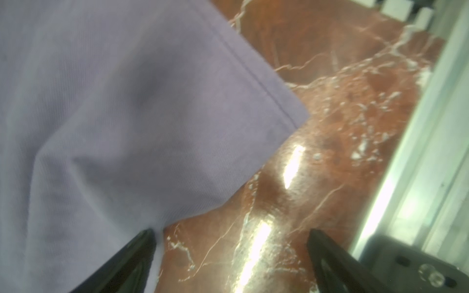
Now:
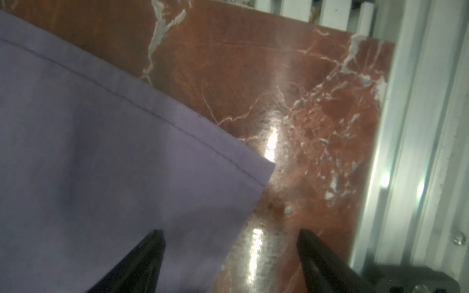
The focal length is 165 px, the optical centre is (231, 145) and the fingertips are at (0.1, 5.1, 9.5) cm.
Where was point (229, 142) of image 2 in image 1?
[279, 86]
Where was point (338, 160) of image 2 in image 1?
[371, 127]
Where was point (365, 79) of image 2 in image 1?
[411, 64]
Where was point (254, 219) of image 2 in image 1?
[284, 154]
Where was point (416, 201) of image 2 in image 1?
[440, 189]
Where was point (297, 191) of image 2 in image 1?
[328, 142]
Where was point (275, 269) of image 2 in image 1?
[293, 205]
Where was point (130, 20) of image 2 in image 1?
out of view
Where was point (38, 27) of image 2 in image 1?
out of view
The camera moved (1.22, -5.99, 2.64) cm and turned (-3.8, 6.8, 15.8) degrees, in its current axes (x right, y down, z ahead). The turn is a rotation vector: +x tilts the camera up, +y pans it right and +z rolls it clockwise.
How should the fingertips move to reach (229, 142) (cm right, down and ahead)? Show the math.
In image 1: (279, 86)
Lens distortion: small
Corrected for the turn = (279, 86) rotated by (3.8, -6.8, -15.8) degrees = (240, 66)
Shift in y = 66 - 142 = -76 px
Pixels from centre = 66 - 145 = -79 px
Depth = (focal length · move down - pixels from centre · move ahead) / shift = (165 · (-5.99) - (-79) · 2.64) / (-76) = (-988.35 - (-208.56)) / (-76) = -779.79 / (-76) = 10.3 cm
Right of the camera = (x - centre x) · depth / focal length = (229 - 231) · 10.3 / 165 = -0.1 cm
Down from the camera = (y - centre y) · depth / focal length = (142 - 145) · 10.3 / 165 = -0.2 cm
Offset = (right, down, depth) - fingertips = (-0.1, -0.2, 10.3) - (0.1, 5.1, 9.5) = (-0.2, -5.3, 0.8) cm
If I closed now, would that point be between the fingertips? no
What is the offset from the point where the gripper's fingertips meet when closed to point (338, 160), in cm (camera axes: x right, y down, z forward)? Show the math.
In image 1: (371, 127)
Lens distortion: small
Corrected for the turn = (371, 127) rotated by (3.8, -6.8, -15.8) degrees = (332, 85)
Shift in y = 85 - 160 = -75 px
Pixels from centre = 85 - 145 = -60 px
Depth = (focal length · move down - pixels from centre · move ahead) / shift = (165 · (-5.99) - (-60) · 2.64) / (-75) = (-988.35 - (-158.4)) / (-75) = -829.95 / (-75) = 11.1 cm
Right of the camera = (x - centre x) · depth / focal length = (338 - 231) · 11.1 / 165 = 7.2 cm
Down from the camera = (y - centre y) · depth / focal length = (160 - 145) · 11.1 / 165 = 1.0 cm
Offset = (right, down, depth) - fingertips = (7.2, 1.0, 11.1) - (0.1, 5.1, 9.5) = (7.1, -4.1, 1.6) cm
If I closed now, would that point be between the fingertips? no
